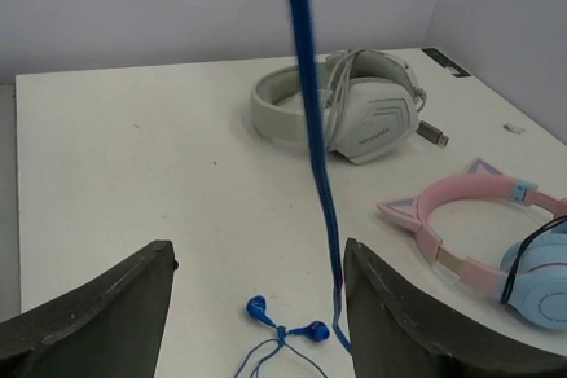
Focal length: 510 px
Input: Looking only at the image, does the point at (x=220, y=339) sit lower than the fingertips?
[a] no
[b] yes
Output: [b]
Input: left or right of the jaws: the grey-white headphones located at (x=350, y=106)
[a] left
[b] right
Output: [b]
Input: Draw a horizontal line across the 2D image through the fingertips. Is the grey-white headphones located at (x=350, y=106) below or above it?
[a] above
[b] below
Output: [a]
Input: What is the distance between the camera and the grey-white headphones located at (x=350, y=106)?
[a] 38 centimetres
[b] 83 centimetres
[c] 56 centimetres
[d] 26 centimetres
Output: [c]
